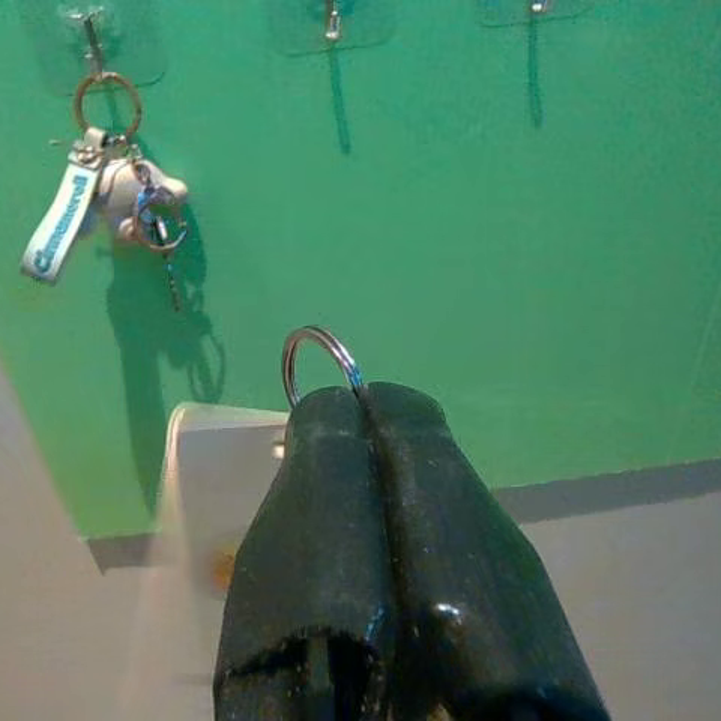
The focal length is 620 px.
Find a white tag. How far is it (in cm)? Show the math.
Position in the image: (68, 209)
Edges: (34, 277), (92, 153)
Apparent span = √((92 − 34)² + (277 − 153)²) = 137 px
True span ≈ 5.7 cm
Depth = focal length × true span ÷ apparent span = 620 × 5.7 ÷ 137 = 25.8 cm
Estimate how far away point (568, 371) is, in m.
0.365
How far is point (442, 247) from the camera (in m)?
0.312
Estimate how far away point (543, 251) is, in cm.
31.9
